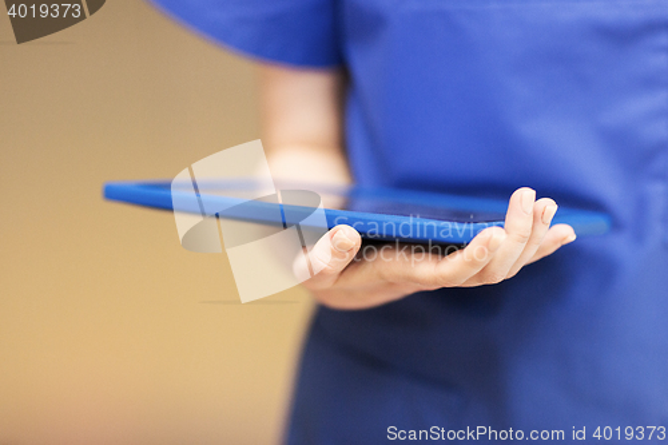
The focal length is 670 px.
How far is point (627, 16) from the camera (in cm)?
39.5
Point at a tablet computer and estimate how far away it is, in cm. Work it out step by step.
Pixel: (349, 207)
Endpoints: (104, 191), (609, 227)
Size in the image = √((609 − 104)² + (227 − 191)²) = 506 px
Physical size ≈ 25.0 cm
Distance from the camera = focal length × physical size ÷ size in the image = 670 × 25.0 ÷ 506 = 33.1 cm
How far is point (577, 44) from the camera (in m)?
0.411
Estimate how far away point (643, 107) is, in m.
0.406
